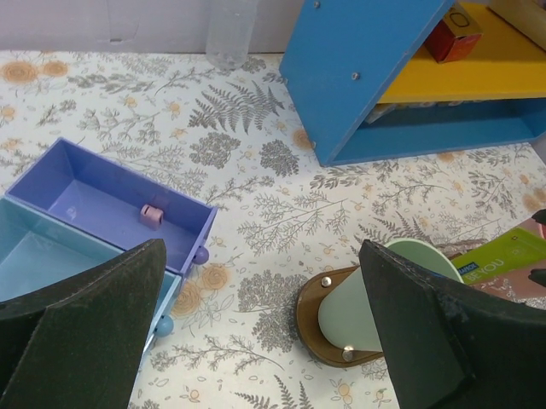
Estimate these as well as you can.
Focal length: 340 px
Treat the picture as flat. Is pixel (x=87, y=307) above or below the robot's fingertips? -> below
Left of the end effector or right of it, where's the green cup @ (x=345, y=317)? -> right
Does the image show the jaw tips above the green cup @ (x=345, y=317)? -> yes
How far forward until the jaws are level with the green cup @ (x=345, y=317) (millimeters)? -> 32 millimeters
